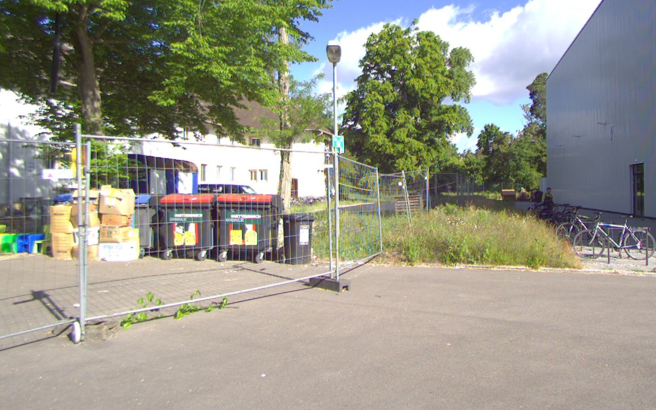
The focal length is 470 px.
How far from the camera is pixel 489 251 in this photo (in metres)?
9.85

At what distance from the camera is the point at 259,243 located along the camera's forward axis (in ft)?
33.4

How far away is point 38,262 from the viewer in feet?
31.8

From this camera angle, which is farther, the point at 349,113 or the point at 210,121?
the point at 349,113

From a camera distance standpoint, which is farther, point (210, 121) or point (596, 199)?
point (596, 199)

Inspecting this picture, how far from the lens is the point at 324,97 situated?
749 inches

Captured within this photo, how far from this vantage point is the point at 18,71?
1310 cm

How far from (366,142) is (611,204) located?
23.5 meters

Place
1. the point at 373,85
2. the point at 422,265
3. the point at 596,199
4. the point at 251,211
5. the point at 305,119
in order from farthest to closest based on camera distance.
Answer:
the point at 373,85 > the point at 596,199 > the point at 305,119 > the point at 251,211 > the point at 422,265

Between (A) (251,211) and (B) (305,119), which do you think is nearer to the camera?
(A) (251,211)

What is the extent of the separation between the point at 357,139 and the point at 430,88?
12.9 meters

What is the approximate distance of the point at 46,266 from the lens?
916 cm

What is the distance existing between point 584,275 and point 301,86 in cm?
1493

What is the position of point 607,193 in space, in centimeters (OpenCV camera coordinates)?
(1877, -71, 3071)

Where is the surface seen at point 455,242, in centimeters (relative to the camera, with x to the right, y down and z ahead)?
(278, 77, 1018)

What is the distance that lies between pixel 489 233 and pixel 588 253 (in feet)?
9.39

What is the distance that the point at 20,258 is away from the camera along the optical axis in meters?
10.2

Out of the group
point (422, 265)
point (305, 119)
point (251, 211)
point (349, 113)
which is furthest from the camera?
point (349, 113)

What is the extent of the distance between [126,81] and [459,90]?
51.5 meters

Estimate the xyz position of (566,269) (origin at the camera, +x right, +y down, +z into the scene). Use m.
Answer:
(4.48, 1.17, 8.70)

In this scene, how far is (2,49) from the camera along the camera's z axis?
12.4m

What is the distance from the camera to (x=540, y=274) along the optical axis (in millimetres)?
8226

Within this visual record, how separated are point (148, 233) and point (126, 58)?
5.68 metres
